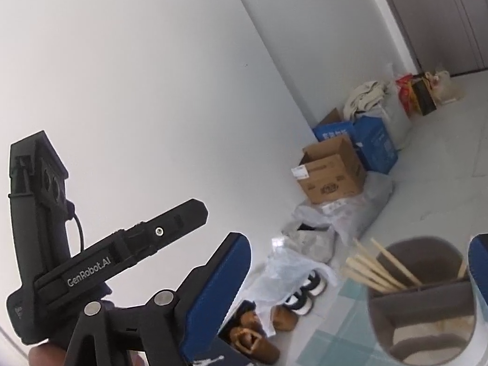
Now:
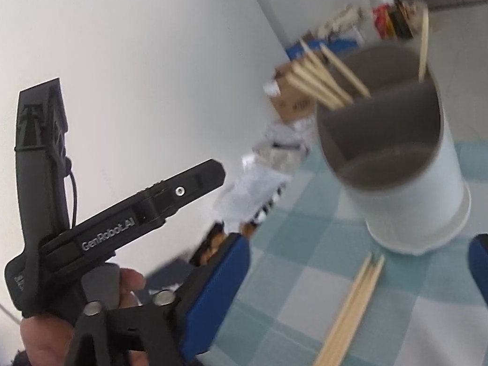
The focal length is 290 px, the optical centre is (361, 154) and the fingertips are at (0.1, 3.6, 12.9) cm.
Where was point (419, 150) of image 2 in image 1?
[456, 335]
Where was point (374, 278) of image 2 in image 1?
out of view
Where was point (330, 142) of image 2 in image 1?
[379, 315]
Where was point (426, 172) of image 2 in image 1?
[459, 342]
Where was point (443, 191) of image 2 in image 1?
[470, 344]
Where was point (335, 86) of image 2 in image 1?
[384, 273]
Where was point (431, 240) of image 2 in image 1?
out of view
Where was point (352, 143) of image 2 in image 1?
[398, 316]
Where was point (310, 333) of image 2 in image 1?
out of view
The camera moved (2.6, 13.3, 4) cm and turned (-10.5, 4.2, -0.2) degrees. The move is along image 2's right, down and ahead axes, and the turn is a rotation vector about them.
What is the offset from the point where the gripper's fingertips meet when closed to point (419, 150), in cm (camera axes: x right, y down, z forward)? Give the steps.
Same point in image 1: (456, 335)
Lens distortion: too large to triangulate
Depth by eye ≈ 21.8 cm
Right of the camera = (x − centre x) × depth ÷ focal length = (419 − 361) × 21.8 ÷ 290 = 4.4 cm
Down from the camera = (y − centre y) × depth ÷ focal length = (150 − 154) × 21.8 ÷ 290 = -0.3 cm
From the fingertips = (right, down, depth) − fingertips = (4.4, -0.3, 21.8) − (0.1, 3.6, 12.9) = (4.3, -3.9, 8.9) cm
If I closed now, would that point be between the fingertips? no
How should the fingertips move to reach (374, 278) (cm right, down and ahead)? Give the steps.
Same point in image 1: out of view, so can't triangulate
Depth by eye ≈ 26.3 cm
Right of the camera ≈ 1.3 cm
Down from the camera ≈ 12.0 cm
From the fingertips = (right, down, depth) − fingertips = (1.3, 12.0, 26.3) − (0.1, 3.6, 12.9) = (1.2, 8.4, 13.4) cm
If I closed now, would that point be between the fingertips? no
